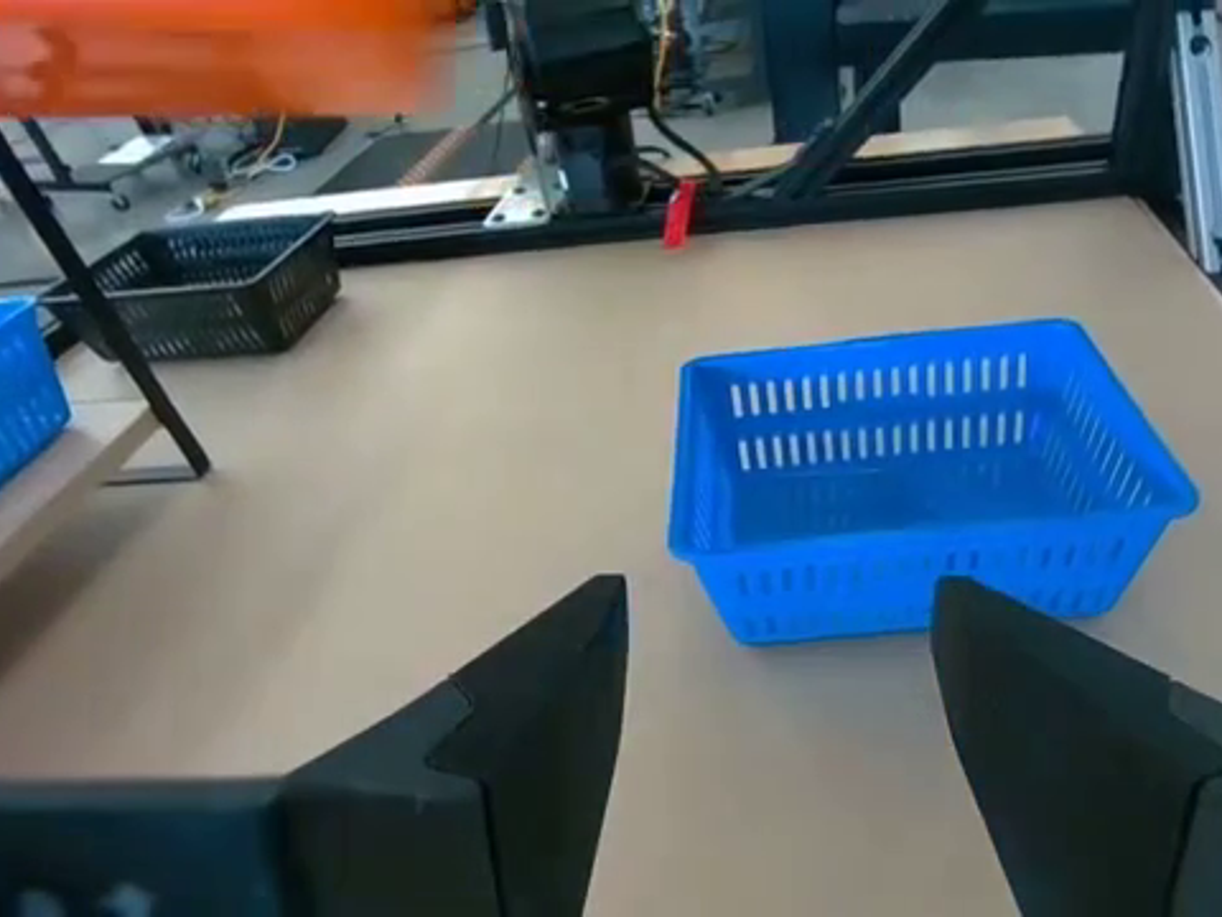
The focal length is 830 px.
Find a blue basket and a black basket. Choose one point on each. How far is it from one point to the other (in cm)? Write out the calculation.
Blue basket: pixel (899, 459), depth: about 38.1 cm
Black basket: pixel (222, 289), depth: about 51.6 cm
Difference across the image: about 40.9 cm
Depth difference = 51.6 - 38.1 = 13.5 cm
Total distance = sqrt(difference across the image^2 + depth difference^2) = sqrt(40.9^2 + 13.5^2) = 43.1 cm
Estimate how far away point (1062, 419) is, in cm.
34.9
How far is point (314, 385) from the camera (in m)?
0.516
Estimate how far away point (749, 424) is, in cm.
37.9
